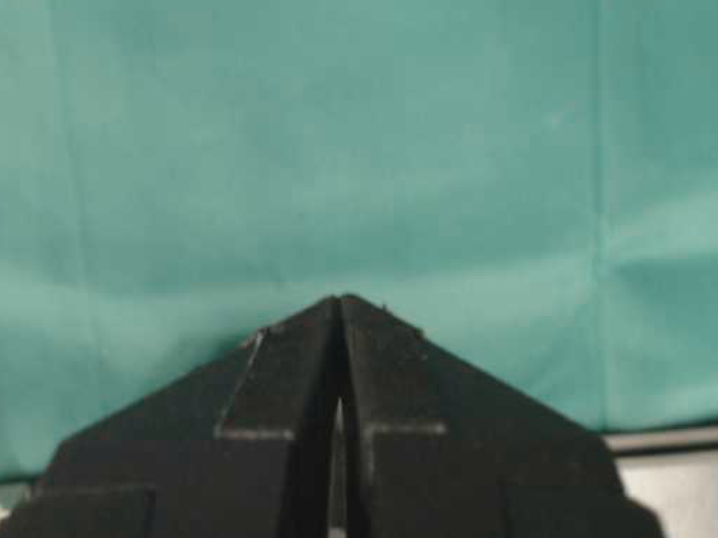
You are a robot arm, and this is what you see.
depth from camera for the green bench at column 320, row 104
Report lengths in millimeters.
398
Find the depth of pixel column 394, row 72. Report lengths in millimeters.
396
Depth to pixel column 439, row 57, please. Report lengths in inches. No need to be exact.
16
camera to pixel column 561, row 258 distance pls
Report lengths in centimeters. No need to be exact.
42
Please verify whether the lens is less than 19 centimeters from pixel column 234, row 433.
yes
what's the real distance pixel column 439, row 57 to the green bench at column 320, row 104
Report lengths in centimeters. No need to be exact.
5
